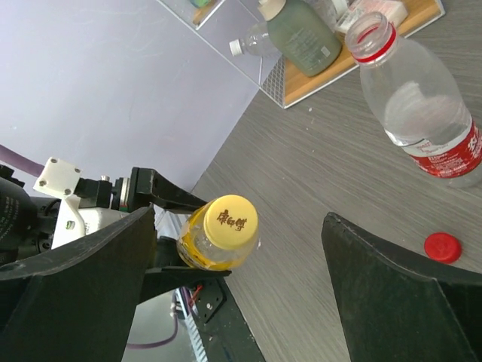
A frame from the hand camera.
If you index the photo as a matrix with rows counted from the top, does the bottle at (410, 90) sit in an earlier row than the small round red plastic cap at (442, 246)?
Yes
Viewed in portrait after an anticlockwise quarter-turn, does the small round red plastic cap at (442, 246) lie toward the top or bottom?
Top
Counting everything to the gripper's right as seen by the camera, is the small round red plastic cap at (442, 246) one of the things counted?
Yes
